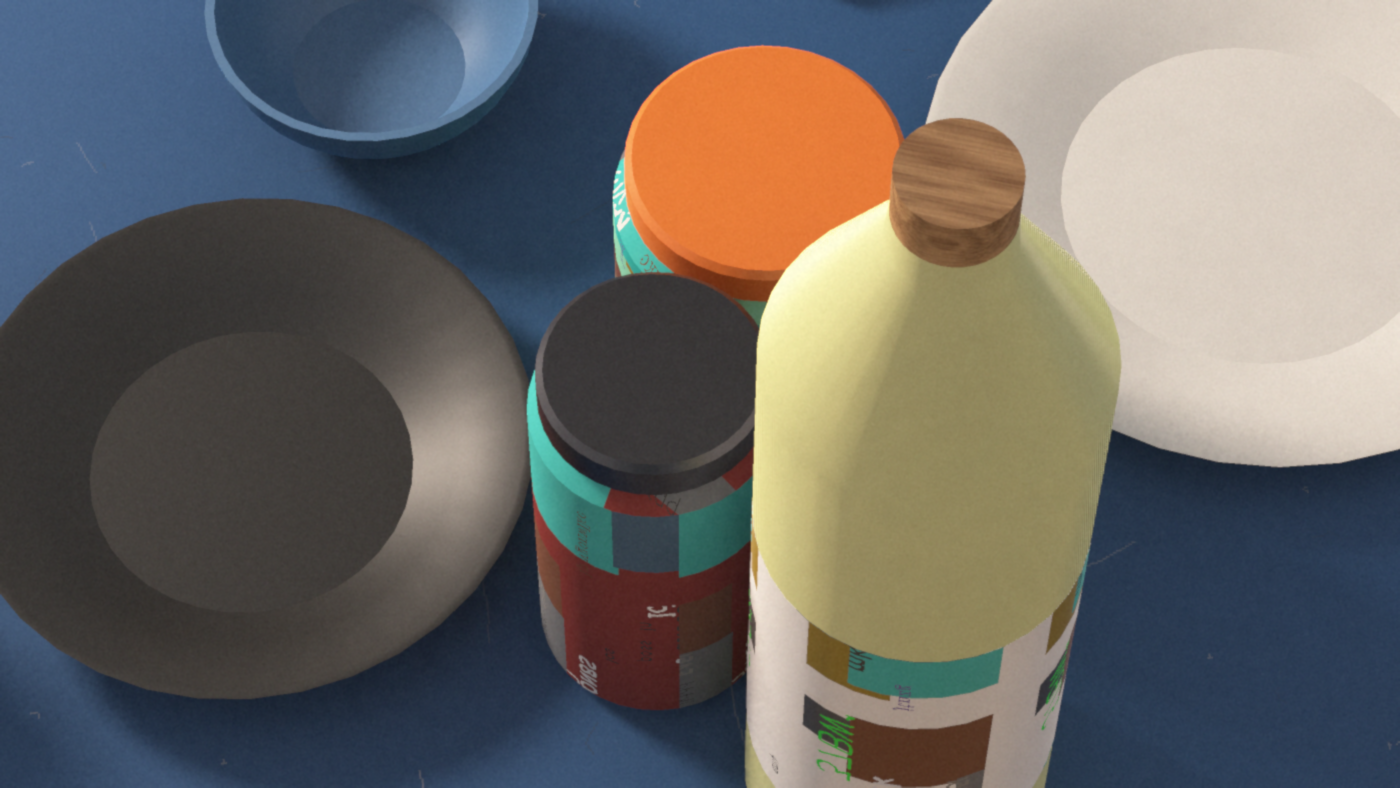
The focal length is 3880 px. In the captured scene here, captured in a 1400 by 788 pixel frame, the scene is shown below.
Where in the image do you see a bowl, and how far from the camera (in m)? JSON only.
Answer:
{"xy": [370, 67], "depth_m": 1.259}

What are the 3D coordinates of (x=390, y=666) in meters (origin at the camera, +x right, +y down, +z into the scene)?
(-0.092, 0.081, 1.153)

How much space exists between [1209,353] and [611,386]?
0.25 meters

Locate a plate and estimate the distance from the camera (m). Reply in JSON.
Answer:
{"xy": [254, 448], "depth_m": 1.186}

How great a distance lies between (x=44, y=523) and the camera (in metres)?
1.16

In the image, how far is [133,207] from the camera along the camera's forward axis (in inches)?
48.66

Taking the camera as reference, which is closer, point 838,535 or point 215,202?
point 838,535

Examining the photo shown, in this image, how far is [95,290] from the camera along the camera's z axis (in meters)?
1.20

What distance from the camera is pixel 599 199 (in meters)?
1.24

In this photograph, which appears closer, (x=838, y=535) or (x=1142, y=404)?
(x=838, y=535)

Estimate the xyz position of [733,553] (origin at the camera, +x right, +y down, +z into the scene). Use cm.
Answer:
(0.9, 4.4, 107.2)

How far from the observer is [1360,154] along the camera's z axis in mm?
1243

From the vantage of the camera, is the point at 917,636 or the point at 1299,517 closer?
the point at 917,636

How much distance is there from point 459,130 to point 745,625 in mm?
199

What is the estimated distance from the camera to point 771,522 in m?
0.97

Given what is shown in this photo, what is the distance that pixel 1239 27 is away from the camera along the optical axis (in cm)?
126.5

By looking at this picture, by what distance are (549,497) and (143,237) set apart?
0.691 feet

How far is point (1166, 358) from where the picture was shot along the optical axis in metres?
1.20
